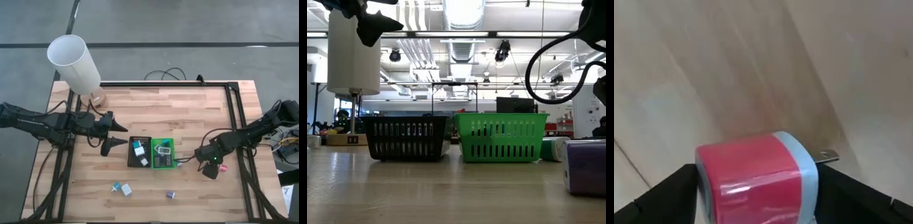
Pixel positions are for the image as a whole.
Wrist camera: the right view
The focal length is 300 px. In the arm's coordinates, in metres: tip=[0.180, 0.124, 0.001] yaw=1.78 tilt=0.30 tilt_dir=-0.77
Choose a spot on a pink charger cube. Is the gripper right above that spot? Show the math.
Pink charger cube: at (755, 186)
Spot straight below the gripper: (760, 179)
Gap right in the picture ≈ 0.001 m
Gap up in the picture ≈ 0.014 m, ignoring height (the point only appears below the landing spot because of the viewpoint)
Picture right, in the arm's axes = (cos(yaw), sin(yaw)) = (cos(1.78), sin(1.78)) = (-0.208, 0.978)
Picture up, in the arm's axes = (-sin(yaw), cos(yaw)) = (-0.978, -0.208)
Move = gap right × picture right + gap up × picture up = 0.001 × (-0.208, 0.978) + 0.014 × (-0.978, -0.208) = (-0.014, -0.002) m
Goal = tip + move = (0.180, 0.124) + (-0.014, -0.002) = (0.166, 0.122) m
Distance to move = √((-0.014)² + (-0.002)²) = 0.014 m
Lined up (within 0.02 m)? 0.014 < 0.02, so yes
